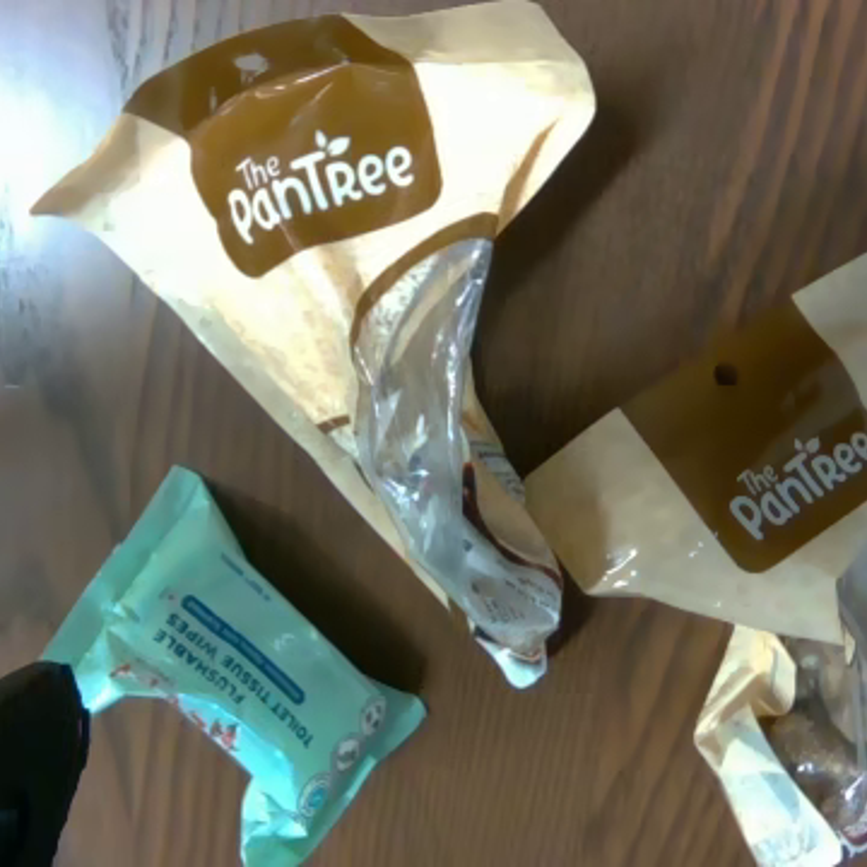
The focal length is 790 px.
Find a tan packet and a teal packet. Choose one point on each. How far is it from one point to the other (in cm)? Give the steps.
Tan packet: pixel (311, 172), depth ~ 19.8 cm
Teal packet: pixel (184, 634), depth ~ 22.9 cm
Difference across the image ~ 13.2 cm
Depth difference = 22.9 - 19.8 = 3.1 cm
Total distance = sqrt(difference across the image**2 + depth difference**2) = sqrt(13.2**2 + 3.1**2) = 13.6 cm
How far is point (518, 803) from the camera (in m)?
0.32
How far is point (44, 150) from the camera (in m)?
0.23
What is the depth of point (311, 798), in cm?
24.6
